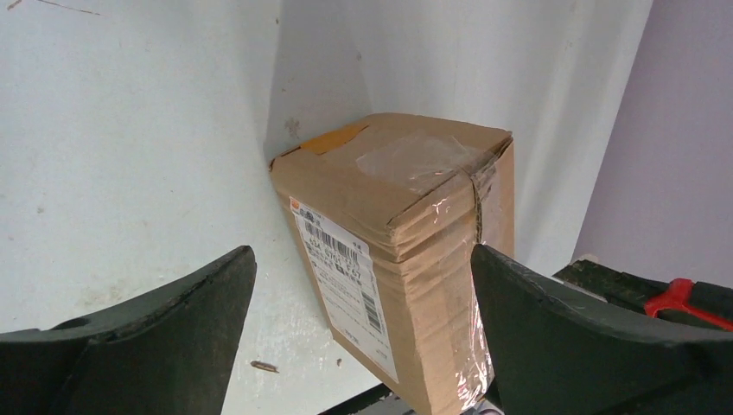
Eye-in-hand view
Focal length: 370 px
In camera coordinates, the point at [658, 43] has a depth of six hundred twelve millimetres.
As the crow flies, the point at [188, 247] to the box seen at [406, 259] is one hundred forty millimetres.
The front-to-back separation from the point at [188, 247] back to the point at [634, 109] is four hundred thirteen millimetres.
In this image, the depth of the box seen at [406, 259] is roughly one hundred sixty-nine millimetres.
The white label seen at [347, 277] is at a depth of two hundred eighteen millimetres.
